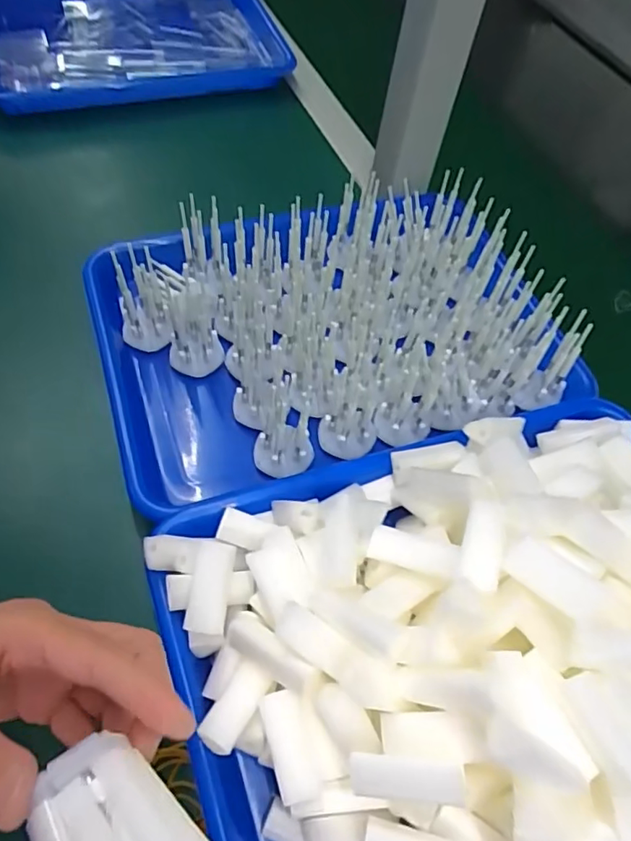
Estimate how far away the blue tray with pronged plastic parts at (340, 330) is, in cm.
38.9
